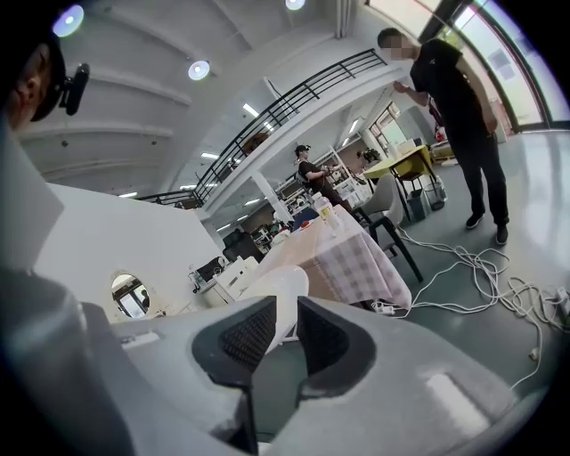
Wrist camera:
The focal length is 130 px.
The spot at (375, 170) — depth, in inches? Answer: about 63 inches
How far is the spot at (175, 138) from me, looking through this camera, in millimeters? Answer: about 2593 millimeters
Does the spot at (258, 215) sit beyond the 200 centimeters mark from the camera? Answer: yes
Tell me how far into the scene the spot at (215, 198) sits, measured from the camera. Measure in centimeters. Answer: about 388 centimeters
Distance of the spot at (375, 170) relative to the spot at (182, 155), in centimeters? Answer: about 493 centimeters
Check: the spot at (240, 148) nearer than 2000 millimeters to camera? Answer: no
